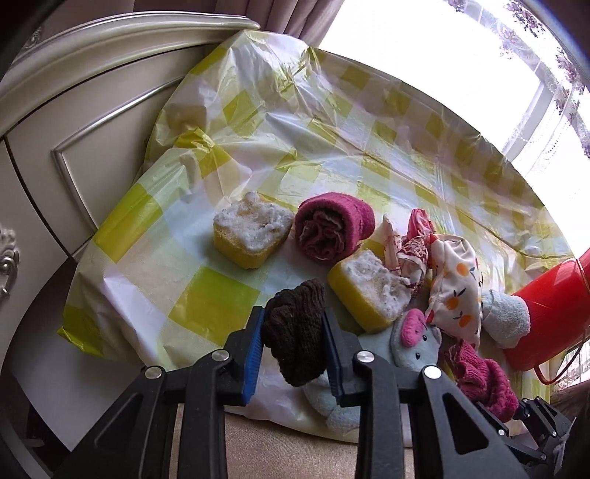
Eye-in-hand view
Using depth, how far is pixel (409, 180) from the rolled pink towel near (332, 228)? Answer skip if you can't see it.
29.2 centimeters
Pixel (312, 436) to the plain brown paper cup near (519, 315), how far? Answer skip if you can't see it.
skip
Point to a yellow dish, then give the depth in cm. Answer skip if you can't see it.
skip
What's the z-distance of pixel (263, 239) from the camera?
18.1 centimeters
